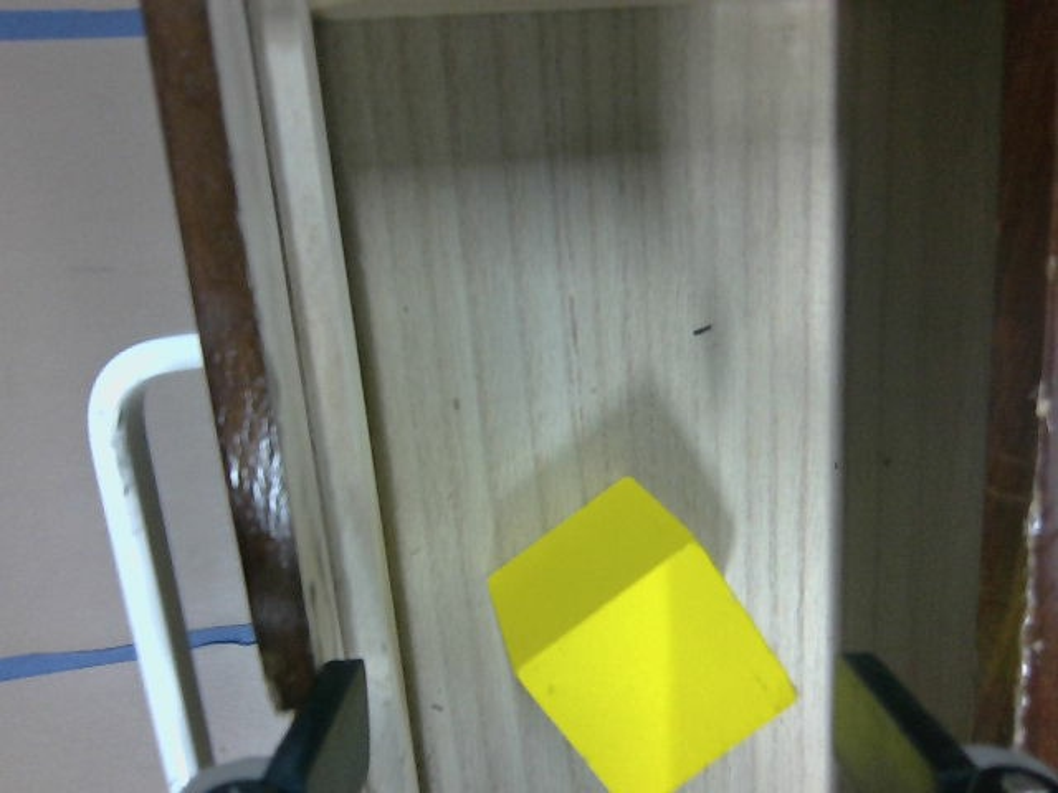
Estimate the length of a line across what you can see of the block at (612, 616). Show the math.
Real size ≈ 6.7 cm
Endpoints: (551, 532), (716, 757)
Size in pixels = √((716 - 551)² + (757 - 532)²) = 279 px
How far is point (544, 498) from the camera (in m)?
0.209
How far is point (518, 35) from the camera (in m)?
0.183
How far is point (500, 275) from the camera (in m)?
0.195
